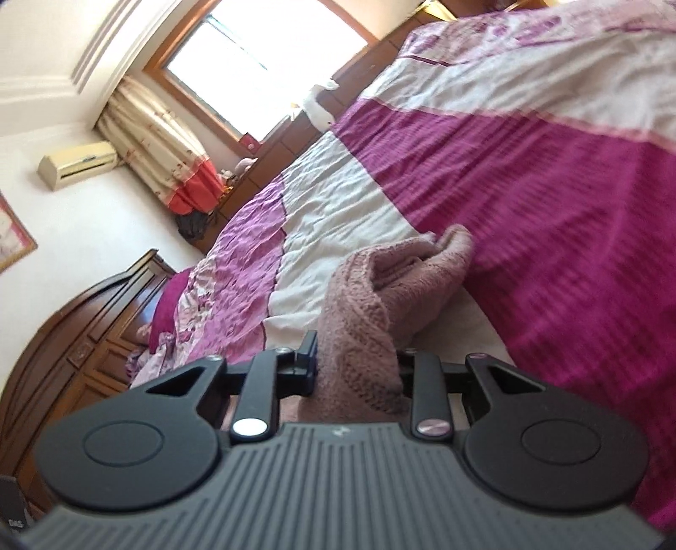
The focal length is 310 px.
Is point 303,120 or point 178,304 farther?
point 303,120

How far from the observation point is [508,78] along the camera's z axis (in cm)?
35.7

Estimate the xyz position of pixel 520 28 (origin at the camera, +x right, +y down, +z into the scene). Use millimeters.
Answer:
(396, -516, 465)

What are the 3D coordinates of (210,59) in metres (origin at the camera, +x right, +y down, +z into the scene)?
(-1.299, -2.005, 2.451)

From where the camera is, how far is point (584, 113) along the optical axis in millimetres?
201

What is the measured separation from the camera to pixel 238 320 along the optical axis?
65.6 cm

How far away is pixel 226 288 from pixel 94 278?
1172mm

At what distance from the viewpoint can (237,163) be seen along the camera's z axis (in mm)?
2788

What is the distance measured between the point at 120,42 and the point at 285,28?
1575 millimetres

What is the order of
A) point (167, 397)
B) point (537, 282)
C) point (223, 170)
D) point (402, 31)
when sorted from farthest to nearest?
point (223, 170) → point (402, 31) → point (537, 282) → point (167, 397)

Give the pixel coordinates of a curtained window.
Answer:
(262, 55)

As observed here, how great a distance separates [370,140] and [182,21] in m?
2.982

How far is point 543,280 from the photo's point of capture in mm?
162

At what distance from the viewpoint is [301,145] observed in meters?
2.355

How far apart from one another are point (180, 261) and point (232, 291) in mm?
1619

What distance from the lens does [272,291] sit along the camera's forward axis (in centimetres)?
60.0

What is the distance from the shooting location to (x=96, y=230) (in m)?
1.680

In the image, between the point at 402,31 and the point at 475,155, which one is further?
the point at 402,31

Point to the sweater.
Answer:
[380,305]

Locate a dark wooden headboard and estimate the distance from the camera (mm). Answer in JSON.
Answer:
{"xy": [85, 339], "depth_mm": 1130}
